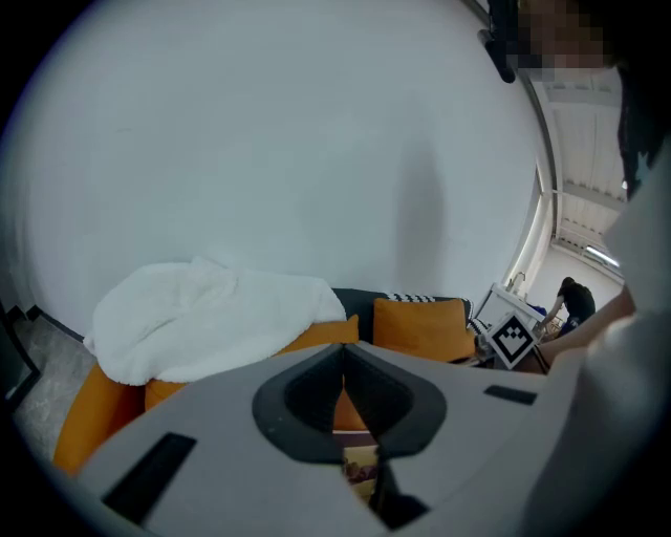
Work out how far point (284, 281) is from point (433, 222). [cm] Just the number. Answer: 56.6
depth from camera for point (428, 273)
[cm] Just the number. Answer: 64.1
So which is further, point (354, 123) or point (433, 222)? Answer: point (433, 222)
does point (404, 262) sit closer to the lens than point (281, 152) does
Yes or no? Answer: No.
If I'm looking through this camera, how far away is point (317, 331)? [cm] Just the number. Answer: 34.2
If you measured straight from point (428, 273) to point (354, 123) with a ruler, what would you get? [cm] Just the number. Answer: 62.1
How far from point (404, 262) is point (317, 331)? [cm] Just the number. Answer: 41.0
Camera distance of point (284, 281)? [cm] Just the number. Answer: 37.7
